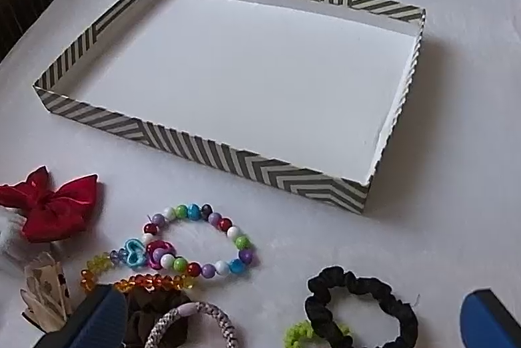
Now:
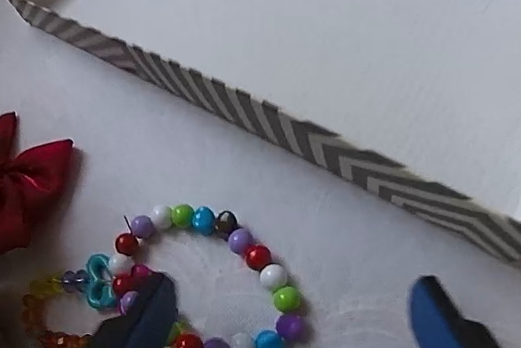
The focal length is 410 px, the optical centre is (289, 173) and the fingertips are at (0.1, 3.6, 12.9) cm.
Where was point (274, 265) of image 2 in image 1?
[233, 227]
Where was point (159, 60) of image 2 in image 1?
[152, 125]
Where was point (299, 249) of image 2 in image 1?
[247, 220]
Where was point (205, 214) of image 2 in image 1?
[194, 207]
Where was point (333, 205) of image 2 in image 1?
[262, 197]
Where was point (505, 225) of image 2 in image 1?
[344, 184]
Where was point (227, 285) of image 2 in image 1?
[209, 243]
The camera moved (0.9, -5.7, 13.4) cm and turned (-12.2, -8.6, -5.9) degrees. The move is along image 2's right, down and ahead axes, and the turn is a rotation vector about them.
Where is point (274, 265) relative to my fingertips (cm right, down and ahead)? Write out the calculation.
Match in image 1: (233, 227)
Lens distortion: small
Corrected for the turn = (233, 227) rotated by (12.2, 8.6, 5.9) degrees = (294, 136)
Disparity in y = 136 − 265 = -129 px
Pixels from centre = 136 − 173 = -37 px
Depth = (focal length × move down − pixels from centre × move ahead) / disparity = (410 × (-5.7) − (-37) × 13.4) / (-129) = (-2337 − (-495.8)) / (-129) = -1841.2 / (-129) = 14.3 cm
Right of the camera = (x − centre x) × depth / focal length = (274 − 289) × 14.3 / 410 = -0.5 cm
Down from the camera = (y − centre y) × depth / focal length = (265 − 173) × 14.3 / 410 = 3.2 cm
From the fingertips = (right, down, depth) − fingertips = (-0.5, 3.2, 14.3) − (0.1, 3.6, 12.9) = (-0.6, -0.4, 1.4) cm
Between the fingers? maybe
